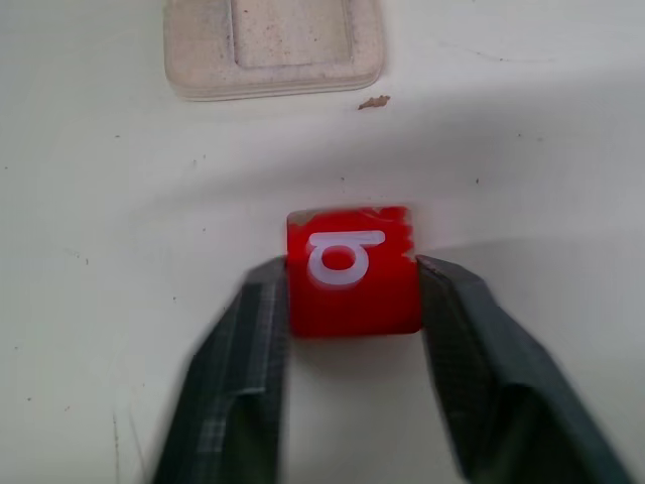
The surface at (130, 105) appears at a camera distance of 11 cm.
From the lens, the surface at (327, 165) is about 11 cm away.
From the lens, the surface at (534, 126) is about 12 cm away.
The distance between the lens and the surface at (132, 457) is 10 cm.
